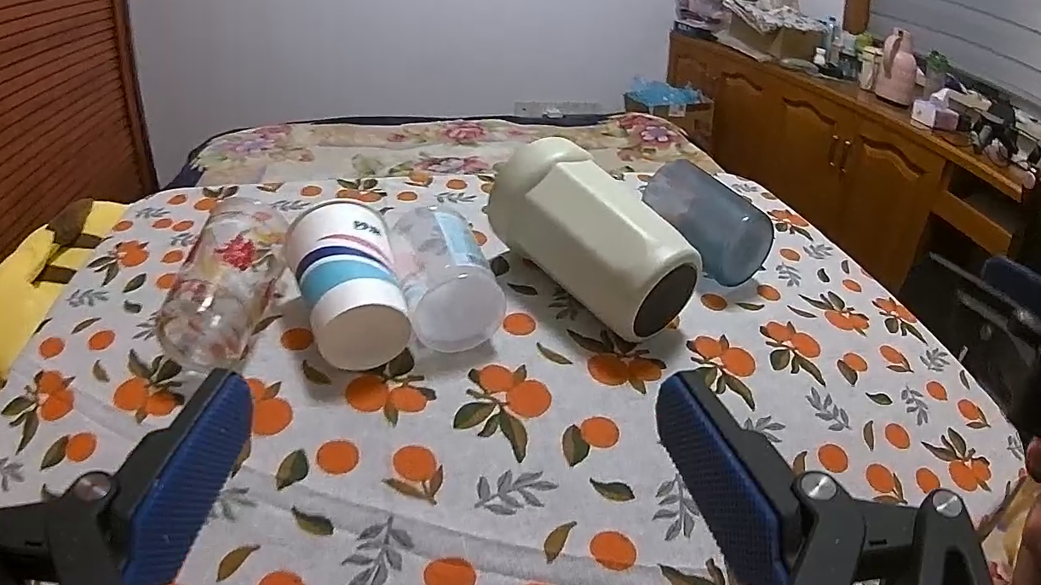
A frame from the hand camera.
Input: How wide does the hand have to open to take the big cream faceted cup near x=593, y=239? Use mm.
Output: 79 mm
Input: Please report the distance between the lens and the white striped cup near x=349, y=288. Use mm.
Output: 267 mm
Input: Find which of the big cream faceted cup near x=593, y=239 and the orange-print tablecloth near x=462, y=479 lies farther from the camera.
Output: The big cream faceted cup
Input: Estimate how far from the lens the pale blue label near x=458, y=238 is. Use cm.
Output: 31 cm
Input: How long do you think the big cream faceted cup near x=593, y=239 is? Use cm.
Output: 15 cm
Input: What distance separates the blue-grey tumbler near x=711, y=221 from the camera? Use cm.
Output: 35 cm
